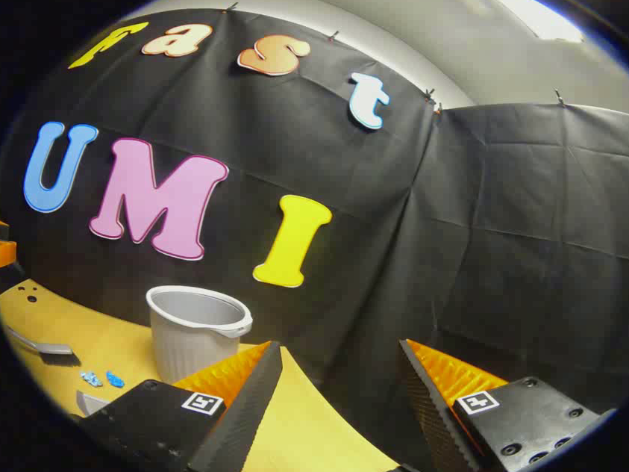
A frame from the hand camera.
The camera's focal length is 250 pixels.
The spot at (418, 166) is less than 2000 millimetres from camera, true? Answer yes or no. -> yes
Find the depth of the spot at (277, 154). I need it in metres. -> Roughly 0.581 metres from the viewpoint.
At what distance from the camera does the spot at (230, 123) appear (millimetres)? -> Around 516 millimetres.
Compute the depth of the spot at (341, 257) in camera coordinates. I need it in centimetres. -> I'd say 70.1 centimetres.
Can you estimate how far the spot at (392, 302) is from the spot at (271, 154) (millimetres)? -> 606 millimetres
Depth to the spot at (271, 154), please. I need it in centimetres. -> I'd say 57.6 centimetres.
